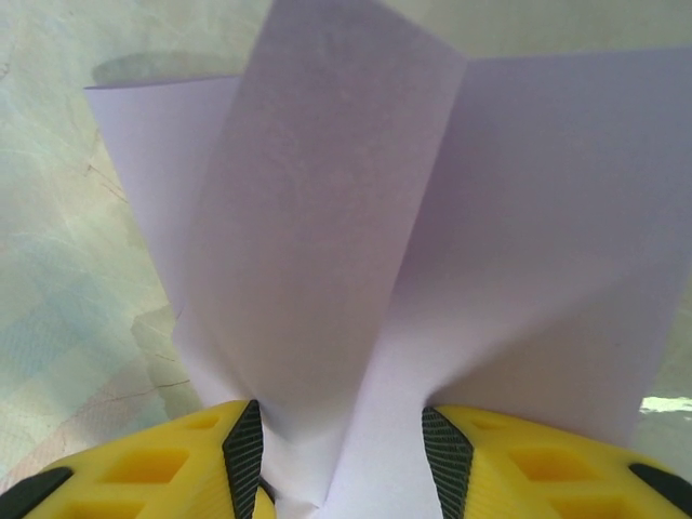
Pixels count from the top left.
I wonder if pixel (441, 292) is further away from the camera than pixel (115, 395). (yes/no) No
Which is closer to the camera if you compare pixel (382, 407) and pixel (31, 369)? The closer one is pixel (382, 407).
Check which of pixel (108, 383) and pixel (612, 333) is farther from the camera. I think pixel (108, 383).
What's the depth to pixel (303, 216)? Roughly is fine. 74 mm, roughly.
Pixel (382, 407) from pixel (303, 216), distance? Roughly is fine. Approximately 47 mm.
